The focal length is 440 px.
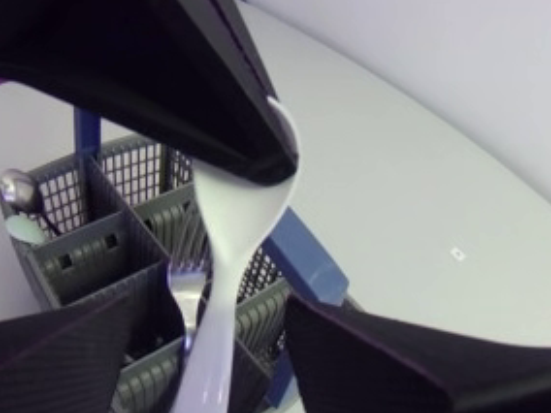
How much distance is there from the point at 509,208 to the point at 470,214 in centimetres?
8.7

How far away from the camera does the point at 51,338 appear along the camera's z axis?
62 millimetres

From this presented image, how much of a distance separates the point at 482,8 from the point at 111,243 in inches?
24.97

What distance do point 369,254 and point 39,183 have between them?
0.33 metres

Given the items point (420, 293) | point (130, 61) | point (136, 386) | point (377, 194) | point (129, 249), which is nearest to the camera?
point (130, 61)

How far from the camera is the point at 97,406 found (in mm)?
83

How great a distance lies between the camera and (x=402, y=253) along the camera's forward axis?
1.541 feet

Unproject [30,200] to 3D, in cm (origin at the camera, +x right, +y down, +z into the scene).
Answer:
(-16.5, -0.3, 26.6)

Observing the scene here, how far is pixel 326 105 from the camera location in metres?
0.66

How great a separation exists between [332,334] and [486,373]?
0.120 feet

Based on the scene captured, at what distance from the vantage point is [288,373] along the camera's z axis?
0.630ft

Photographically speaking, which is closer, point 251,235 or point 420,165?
point 251,235

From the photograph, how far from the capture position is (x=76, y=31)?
85mm

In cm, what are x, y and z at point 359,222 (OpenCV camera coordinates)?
(9.5, 1.8, 48.9)

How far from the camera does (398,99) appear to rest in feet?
2.39

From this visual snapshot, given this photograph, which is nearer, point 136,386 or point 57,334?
point 57,334

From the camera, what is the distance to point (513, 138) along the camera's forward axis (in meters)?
0.65
